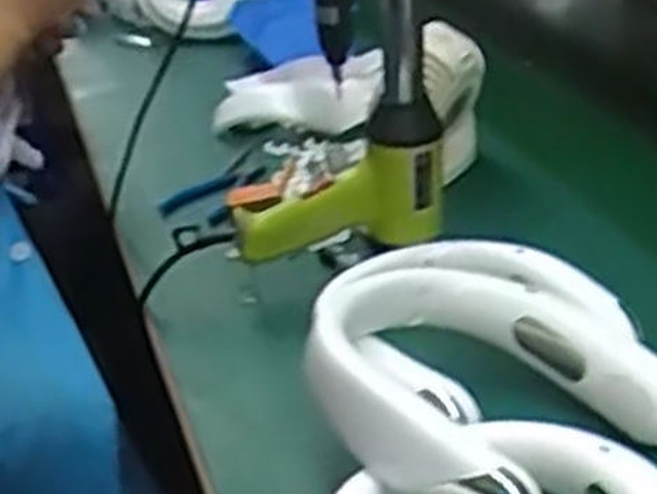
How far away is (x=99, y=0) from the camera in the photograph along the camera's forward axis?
125.5 centimetres

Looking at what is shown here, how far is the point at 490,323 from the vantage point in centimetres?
73.3

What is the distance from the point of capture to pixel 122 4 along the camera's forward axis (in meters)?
1.279

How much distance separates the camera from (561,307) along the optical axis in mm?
722

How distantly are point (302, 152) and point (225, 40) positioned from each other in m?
0.230

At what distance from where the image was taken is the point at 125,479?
1111 mm

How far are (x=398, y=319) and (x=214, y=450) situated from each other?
14.2 centimetres

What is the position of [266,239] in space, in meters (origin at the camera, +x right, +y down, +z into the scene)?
(-0.045, -0.005, 0.830)

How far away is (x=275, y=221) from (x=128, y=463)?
0.398 metres

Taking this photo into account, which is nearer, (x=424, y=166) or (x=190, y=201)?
(x=424, y=166)

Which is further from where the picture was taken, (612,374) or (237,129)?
(237,129)

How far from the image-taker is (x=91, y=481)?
3.588 feet

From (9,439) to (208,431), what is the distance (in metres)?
0.390

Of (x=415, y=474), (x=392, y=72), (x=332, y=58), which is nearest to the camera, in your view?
(x=415, y=474)

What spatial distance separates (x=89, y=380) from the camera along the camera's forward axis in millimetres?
1071

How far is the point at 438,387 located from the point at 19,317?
1.628ft

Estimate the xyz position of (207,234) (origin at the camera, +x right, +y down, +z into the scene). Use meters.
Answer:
(-0.089, -0.009, 0.841)

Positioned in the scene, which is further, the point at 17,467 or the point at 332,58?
the point at 17,467

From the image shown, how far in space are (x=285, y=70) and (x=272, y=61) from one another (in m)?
0.020

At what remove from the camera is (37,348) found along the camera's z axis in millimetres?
1040

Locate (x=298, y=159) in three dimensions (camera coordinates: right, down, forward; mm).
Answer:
(-28, -82, 1061)

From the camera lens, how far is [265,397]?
771 mm

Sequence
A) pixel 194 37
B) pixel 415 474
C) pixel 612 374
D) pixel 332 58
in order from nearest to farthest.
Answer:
pixel 415 474
pixel 612 374
pixel 332 58
pixel 194 37
